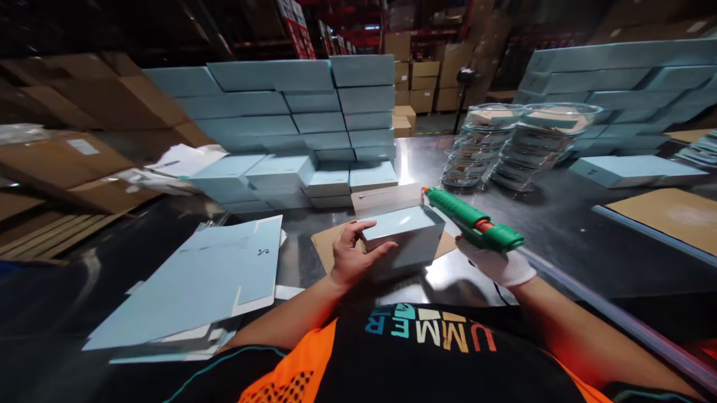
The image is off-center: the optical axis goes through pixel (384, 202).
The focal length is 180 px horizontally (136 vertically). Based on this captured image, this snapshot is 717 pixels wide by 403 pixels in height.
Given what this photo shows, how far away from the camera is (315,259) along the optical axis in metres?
0.515

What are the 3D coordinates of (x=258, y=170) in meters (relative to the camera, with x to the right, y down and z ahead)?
(-0.336, -0.114, 0.474)

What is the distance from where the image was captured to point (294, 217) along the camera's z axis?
1.996ft

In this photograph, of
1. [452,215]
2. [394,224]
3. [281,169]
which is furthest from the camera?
[281,169]

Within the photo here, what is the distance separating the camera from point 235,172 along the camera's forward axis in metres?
0.476

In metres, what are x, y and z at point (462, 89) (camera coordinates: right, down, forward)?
(0.824, -1.607, 1.899)

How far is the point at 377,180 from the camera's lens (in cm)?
51.1

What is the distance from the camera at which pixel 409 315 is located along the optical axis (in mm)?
249

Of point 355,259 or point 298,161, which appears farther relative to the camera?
point 298,161

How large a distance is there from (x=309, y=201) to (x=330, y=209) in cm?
10.8

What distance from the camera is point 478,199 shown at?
0.643 metres

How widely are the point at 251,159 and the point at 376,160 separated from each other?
38.8 centimetres

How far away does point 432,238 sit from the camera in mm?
309

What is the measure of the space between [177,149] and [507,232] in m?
1.255

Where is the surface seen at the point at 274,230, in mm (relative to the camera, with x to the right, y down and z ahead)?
(-297, 97, 480)

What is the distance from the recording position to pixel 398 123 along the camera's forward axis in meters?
1.812

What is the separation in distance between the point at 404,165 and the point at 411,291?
393.8 centimetres

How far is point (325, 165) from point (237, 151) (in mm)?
307

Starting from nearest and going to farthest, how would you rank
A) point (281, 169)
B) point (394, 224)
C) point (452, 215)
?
point (452, 215)
point (394, 224)
point (281, 169)

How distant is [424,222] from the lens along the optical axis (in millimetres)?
292

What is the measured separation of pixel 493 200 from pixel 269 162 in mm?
745

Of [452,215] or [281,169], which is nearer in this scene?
[452,215]
